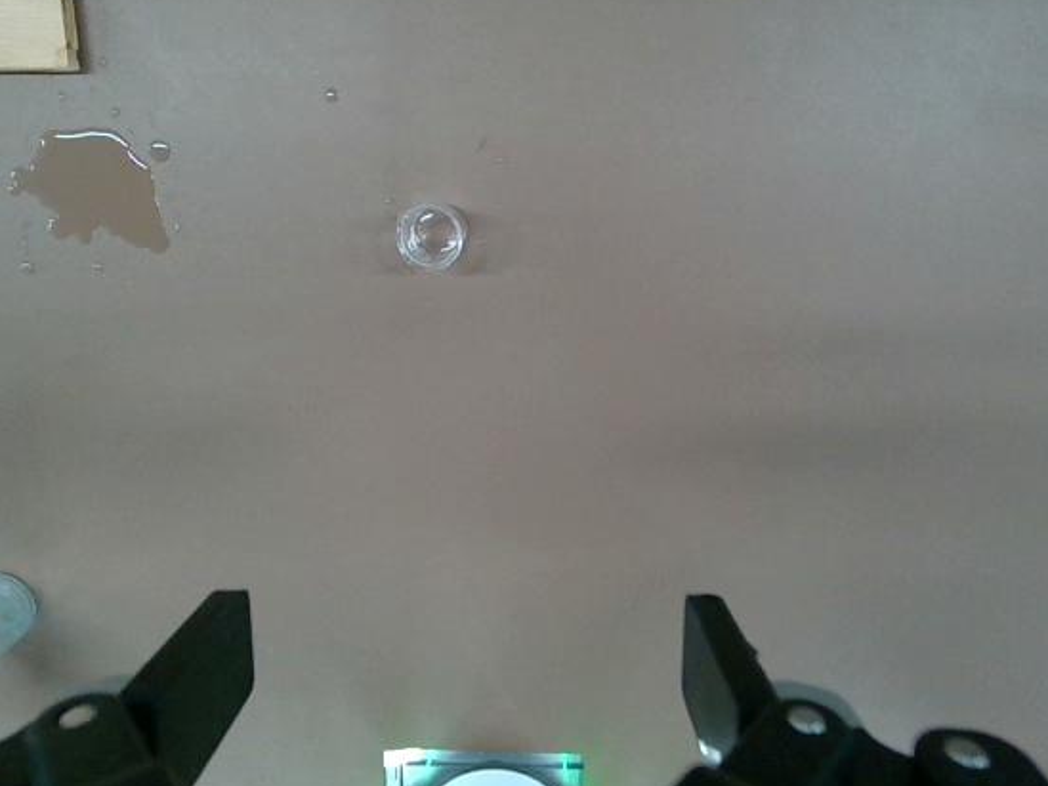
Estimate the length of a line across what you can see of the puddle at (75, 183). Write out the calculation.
Real size ≈ 11.7 cm
Endpoints: (14, 176), (156, 194)
Size in the image = sqrt((156 - 14)^2 + (194 - 176)^2) = 143 px
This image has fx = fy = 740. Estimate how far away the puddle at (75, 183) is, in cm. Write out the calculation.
Distance from the camera = focal length * real size / size in the image = 740 * 11.7 / 143 = 60.5 cm
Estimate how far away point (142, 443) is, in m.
0.653
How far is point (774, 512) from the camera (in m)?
0.662
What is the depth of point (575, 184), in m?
0.594
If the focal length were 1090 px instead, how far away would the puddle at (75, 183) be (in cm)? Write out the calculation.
Distance from the camera = focal length * real size / size in the image = 1090 * 11.7 / 143 = 89.2 cm
